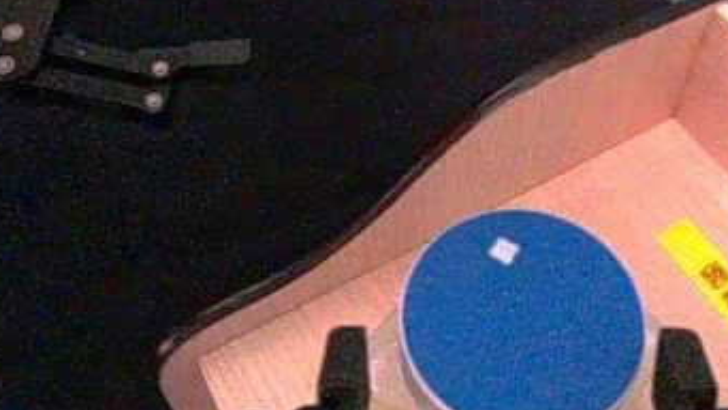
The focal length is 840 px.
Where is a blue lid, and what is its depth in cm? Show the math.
Location: (519, 312)
Endpoints: (402, 323), (643, 323)
Span in the image = 643 - 402 = 241 px
True span: about 4.4 cm
Distance from the camera = focal length * true span / span in the image = 840 * 4.4 / 241 = 15.3 cm
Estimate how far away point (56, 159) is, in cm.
36.4
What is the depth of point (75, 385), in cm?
30.1
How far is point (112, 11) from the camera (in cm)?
42.4
